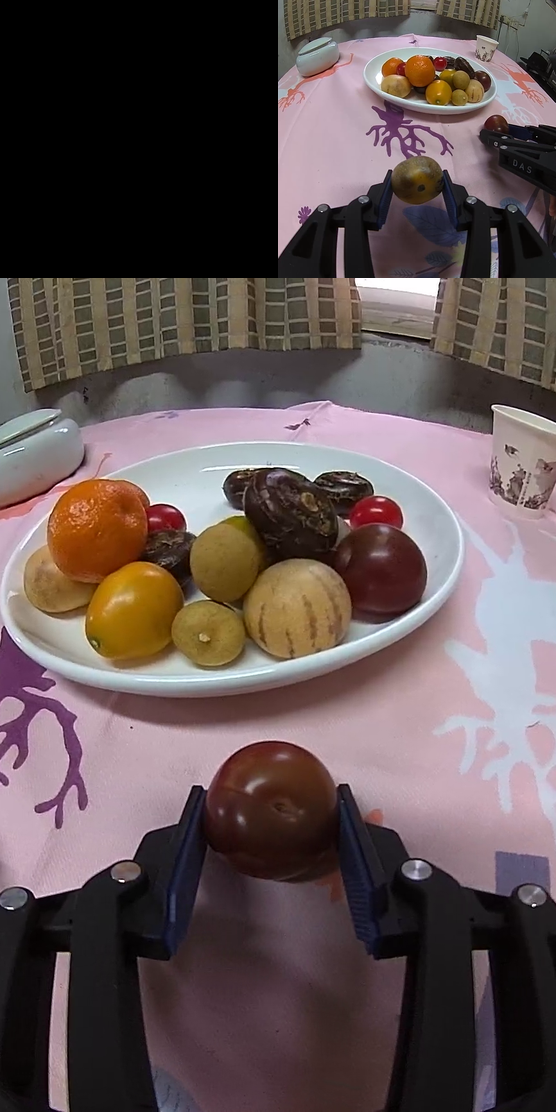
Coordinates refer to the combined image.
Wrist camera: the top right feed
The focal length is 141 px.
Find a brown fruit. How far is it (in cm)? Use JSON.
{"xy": [417, 180], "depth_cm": 9.4}
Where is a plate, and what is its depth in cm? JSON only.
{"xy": [490, 99], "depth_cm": 18.6}
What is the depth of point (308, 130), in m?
0.170
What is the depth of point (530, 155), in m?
0.088
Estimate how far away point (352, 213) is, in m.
0.063
